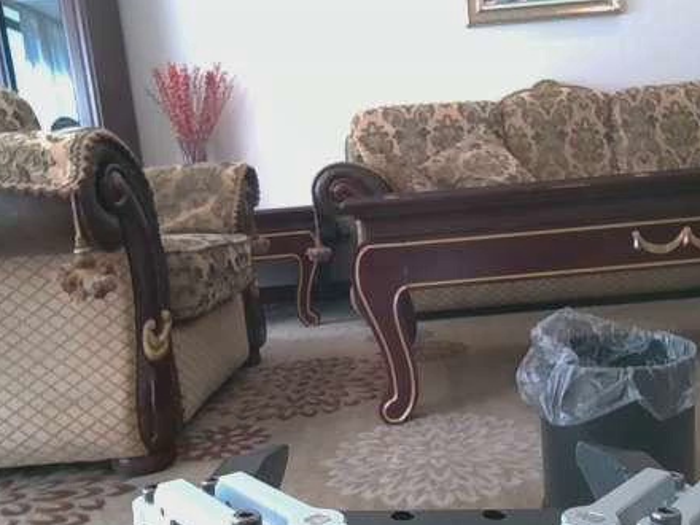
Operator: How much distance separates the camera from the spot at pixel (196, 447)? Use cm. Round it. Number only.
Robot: 140
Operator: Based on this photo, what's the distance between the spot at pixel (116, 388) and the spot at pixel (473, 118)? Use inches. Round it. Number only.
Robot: 92
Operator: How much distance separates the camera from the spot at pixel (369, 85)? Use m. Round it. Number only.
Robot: 3.41
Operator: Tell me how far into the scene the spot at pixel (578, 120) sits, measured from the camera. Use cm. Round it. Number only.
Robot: 304
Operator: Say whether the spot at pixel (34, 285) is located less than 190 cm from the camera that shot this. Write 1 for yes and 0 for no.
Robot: 1
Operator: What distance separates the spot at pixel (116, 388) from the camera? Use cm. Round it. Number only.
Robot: 122
